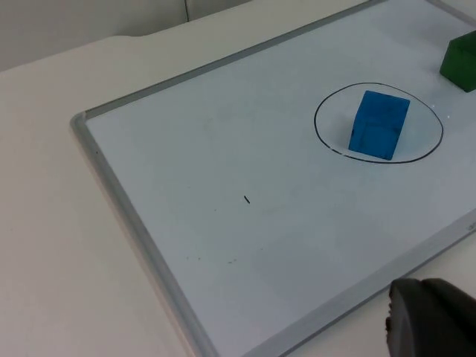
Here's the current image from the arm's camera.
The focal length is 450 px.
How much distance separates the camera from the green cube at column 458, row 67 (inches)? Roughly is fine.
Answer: That's 23 in.
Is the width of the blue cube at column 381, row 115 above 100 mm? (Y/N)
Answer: N
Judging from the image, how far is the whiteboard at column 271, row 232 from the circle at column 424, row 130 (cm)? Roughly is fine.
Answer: Approximately 23 cm.
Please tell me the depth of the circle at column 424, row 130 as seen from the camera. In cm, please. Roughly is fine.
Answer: The depth is 54 cm.
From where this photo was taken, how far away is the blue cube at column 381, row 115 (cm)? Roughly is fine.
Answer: It's 48 cm away.
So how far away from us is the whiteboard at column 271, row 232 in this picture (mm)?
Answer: Close to 456 mm.
